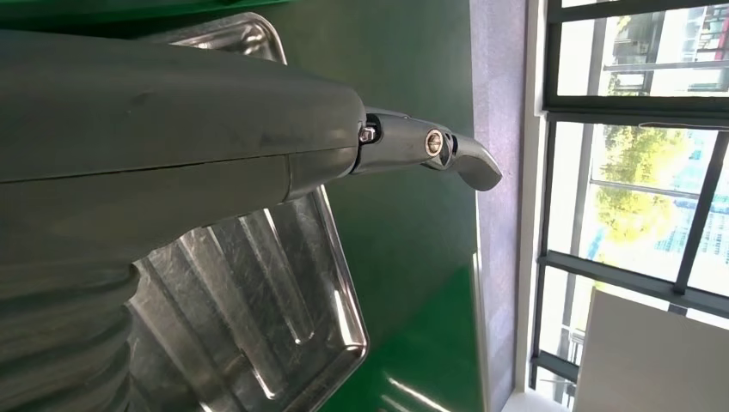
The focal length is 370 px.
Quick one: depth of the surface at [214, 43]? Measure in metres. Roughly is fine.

0.23 m

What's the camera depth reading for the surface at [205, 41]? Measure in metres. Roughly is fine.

0.23 m

